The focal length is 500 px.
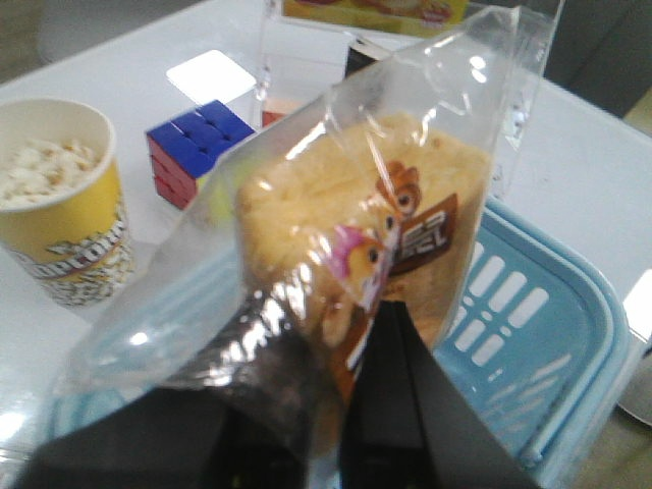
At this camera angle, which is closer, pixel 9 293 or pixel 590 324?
pixel 590 324

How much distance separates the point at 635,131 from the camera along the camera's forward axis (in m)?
0.721

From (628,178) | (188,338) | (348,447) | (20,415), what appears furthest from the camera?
(628,178)

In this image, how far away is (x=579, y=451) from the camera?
0.278 metres

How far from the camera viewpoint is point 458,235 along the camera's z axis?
0.450 ft

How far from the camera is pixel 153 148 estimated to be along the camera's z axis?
1.691 feet

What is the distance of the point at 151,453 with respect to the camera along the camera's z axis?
6.3 centimetres

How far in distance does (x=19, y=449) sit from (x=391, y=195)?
435 mm

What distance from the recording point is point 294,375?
85mm

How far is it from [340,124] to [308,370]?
0.220 ft

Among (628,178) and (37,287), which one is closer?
(37,287)

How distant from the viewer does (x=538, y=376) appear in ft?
1.169

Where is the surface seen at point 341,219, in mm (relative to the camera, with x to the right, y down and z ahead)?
(3, -1, 105)

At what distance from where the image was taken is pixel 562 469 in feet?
0.880

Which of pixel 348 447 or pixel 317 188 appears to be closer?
pixel 348 447

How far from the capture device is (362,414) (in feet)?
0.249

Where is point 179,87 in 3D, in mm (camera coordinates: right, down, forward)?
(-203, -186, 693)

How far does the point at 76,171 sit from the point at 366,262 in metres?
0.374

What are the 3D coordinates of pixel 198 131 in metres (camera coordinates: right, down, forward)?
(-0.133, -0.093, 0.517)

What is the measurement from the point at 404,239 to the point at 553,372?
265mm

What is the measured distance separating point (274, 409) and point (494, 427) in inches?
12.90

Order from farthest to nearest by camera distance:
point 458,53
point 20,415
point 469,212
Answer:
point 20,415
point 458,53
point 469,212

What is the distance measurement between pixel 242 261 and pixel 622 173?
0.701 metres
